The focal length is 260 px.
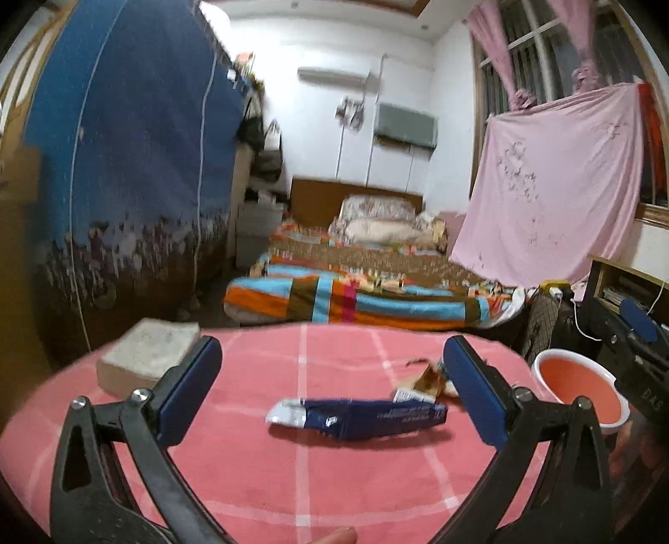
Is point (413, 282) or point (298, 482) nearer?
point (298, 482)

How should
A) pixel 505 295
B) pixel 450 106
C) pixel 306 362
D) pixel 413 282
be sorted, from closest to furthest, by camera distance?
pixel 306 362
pixel 505 295
pixel 413 282
pixel 450 106

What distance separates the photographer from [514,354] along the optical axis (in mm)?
327

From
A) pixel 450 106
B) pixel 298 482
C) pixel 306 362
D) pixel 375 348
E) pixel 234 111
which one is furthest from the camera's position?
pixel 450 106

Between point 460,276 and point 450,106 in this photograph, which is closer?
point 460,276

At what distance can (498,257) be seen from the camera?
1457mm

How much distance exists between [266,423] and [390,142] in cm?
289.5

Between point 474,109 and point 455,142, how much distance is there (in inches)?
17.27

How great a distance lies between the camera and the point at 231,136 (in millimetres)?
1498

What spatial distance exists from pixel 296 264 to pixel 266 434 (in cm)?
93.6

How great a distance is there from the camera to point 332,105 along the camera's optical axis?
2380 millimetres

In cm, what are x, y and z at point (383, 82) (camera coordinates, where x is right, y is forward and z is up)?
(57.4, 234.5, 215.9)

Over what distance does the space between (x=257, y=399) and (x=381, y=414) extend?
0.116m

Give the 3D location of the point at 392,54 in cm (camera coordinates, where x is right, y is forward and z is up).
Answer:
(72.2, 224.0, 261.5)

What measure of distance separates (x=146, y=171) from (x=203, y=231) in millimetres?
597

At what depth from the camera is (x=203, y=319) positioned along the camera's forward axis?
4.169 feet

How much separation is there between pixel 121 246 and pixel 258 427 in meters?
0.768

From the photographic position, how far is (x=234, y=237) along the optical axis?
7.044ft

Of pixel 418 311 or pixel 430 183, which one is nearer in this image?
pixel 418 311

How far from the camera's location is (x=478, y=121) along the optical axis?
5.455ft

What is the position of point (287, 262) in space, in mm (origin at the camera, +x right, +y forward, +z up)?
(-201, 1101, 39)

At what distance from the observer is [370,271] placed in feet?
4.200

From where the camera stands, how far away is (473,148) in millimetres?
1799
